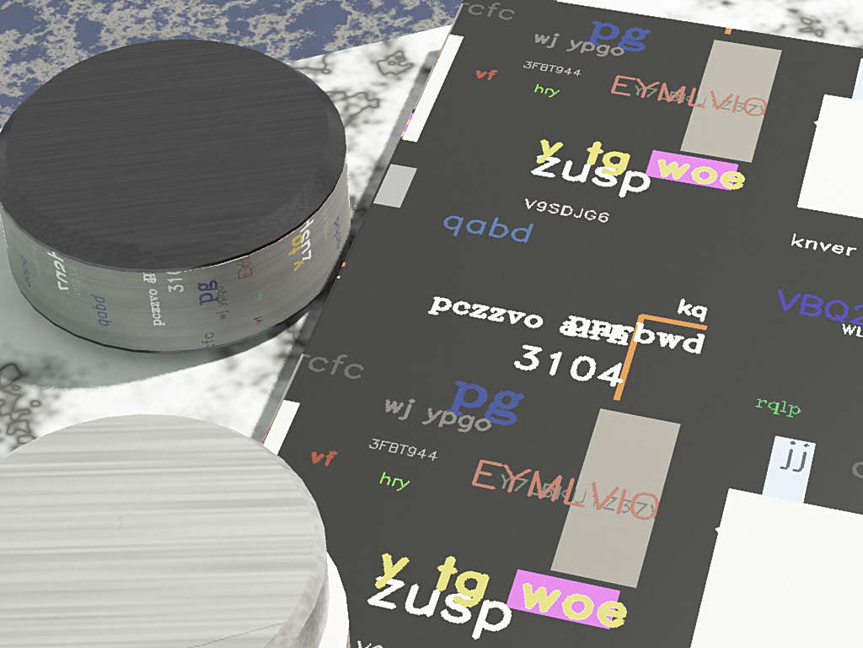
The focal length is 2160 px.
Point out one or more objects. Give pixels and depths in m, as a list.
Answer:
- can [174,196]: 0.501 m

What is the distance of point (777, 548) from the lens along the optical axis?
44.4 cm

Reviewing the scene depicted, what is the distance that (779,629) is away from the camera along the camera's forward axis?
42.9cm

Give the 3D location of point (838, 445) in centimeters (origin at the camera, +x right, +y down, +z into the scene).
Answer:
(8.7, 2.6, 46.4)

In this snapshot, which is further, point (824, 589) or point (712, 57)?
point (712, 57)

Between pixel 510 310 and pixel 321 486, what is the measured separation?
67 mm

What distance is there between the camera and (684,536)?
446 mm

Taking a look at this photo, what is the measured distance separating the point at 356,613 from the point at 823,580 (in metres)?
0.10

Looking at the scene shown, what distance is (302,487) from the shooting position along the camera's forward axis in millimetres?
353

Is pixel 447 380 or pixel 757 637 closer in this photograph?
pixel 757 637

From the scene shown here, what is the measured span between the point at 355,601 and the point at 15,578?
0.11 m

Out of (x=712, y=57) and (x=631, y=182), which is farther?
(x=712, y=57)

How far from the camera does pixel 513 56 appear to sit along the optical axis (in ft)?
1.85

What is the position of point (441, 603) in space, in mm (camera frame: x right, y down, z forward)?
(2, 56, 434)

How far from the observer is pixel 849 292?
1.633 ft

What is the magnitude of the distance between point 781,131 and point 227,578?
0.25 metres

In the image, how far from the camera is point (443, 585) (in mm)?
438

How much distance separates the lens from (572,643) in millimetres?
427
